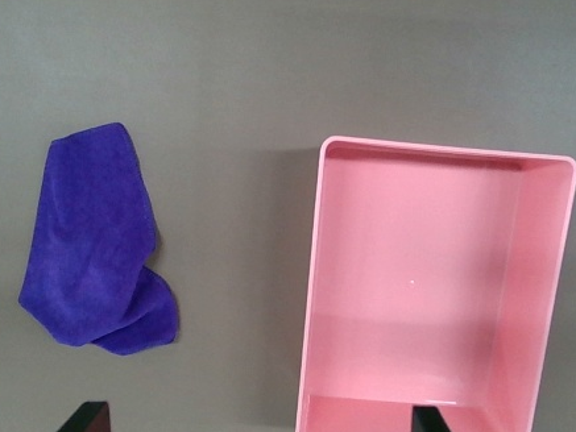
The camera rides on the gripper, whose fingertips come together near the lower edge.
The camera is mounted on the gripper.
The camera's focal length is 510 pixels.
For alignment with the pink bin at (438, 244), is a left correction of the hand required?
no
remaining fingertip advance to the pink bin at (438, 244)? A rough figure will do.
Close to 42 centimetres.
